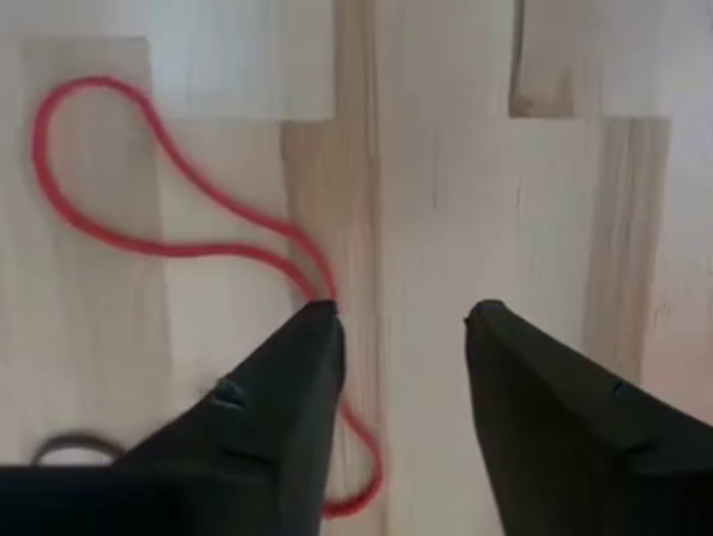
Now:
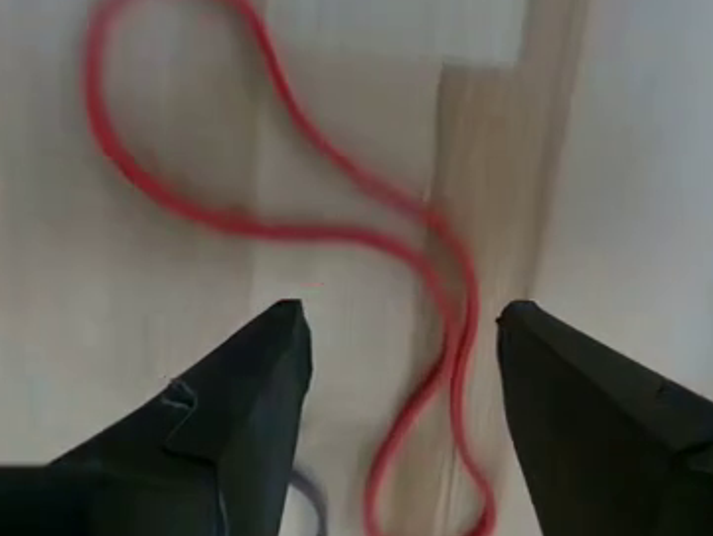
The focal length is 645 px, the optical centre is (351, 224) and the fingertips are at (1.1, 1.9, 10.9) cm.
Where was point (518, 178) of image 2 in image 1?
[351, 196]
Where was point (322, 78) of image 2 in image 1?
[198, 139]
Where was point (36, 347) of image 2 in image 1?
[16, 350]
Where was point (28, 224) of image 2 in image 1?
[5, 260]
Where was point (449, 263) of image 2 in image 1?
[311, 263]
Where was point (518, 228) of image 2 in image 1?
[357, 232]
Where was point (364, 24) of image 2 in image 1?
[222, 101]
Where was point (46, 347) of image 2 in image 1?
[23, 349]
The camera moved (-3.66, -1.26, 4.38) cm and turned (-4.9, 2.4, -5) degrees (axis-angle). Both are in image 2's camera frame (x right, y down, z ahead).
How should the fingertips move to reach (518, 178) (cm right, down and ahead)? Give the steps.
Match in image 1: (351, 196)
Lens distortion: small
Without the rotation = (351, 196) rotated by (4.9, -2.4, 5) degrees = (329, 139)
Shift in x = 329 - 518 = -189 px
Pixels from centre = 329 - 351 = -22 px
Depth = (focal length × move right - pixels from centre × move ahead) / shift = (645 × (-3.66) - (-22) × 4.38) / (-189) = (-2360.7 - (-96.36)) / (-189) = -2264.34 / (-189) = 12.0 cm
Right of the camera = (x - centre x) × depth / focal length = (518 - 351) × 12.0 / 645 = 3.1 cm
Down from the camera = (y - centre y) × depth / focal length = (178 - 224) × 12.0 / 645 = -0.9 cm
Offset = (right, down, depth) - fingertips = (3.1, -0.9, 12.0) - (1.1, 1.9, 10.9) = (2.0, -2.8, 1.1) cm
Is that point where the fingertips would close? no
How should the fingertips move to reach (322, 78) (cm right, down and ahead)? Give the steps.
Match in image 1: (198, 139)
Lens distortion: small
Without the rotation = (198, 139) rotated by (4.9, -2.4, 5) degrees = (177, 66)
Shift in x = 177 - 322 = -145 px
Pixels from centre = 177 - 351 = -174 px
Depth = (focal length × move right - pixels from centre × move ahead) / shift = (645 × (-3.66) - (-174) × 4.38) / (-145) = (-2360.7 - (-762.12)) / (-145) = -1598.58 / (-145) = 11.0 cm
Right of the camera = (x - centre x) × depth / focal length = (322 - 351) × 11.0 / 645 = -0.5 cm
Down from the camera = (y - centre y) × depth / focal length = (78 - 224) × 11.0 / 645 = -2.5 cm
Offset = (right, down, depth) - fingertips = (-0.5, -2.5, 11.0) - (1.1, 1.9, 10.9) = (-1.6, -4.4, 0.1) cm
Is that point where the fingertips would close? no
